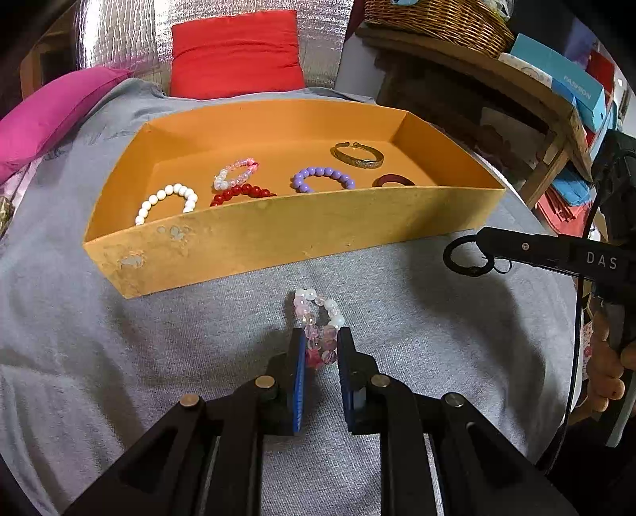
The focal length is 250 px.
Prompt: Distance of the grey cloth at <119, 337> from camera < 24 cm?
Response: yes

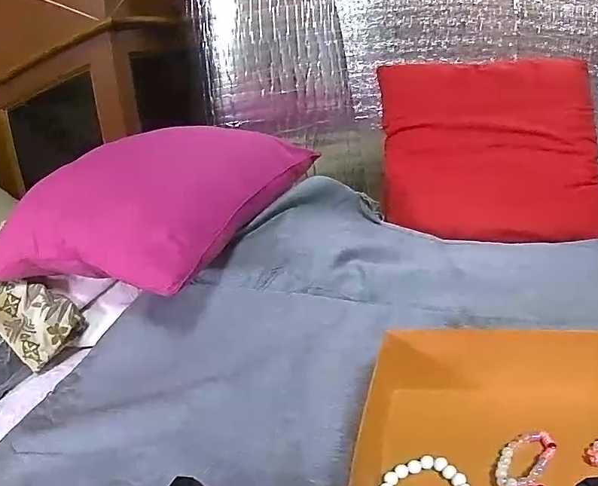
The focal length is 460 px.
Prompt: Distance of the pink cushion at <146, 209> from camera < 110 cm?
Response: yes

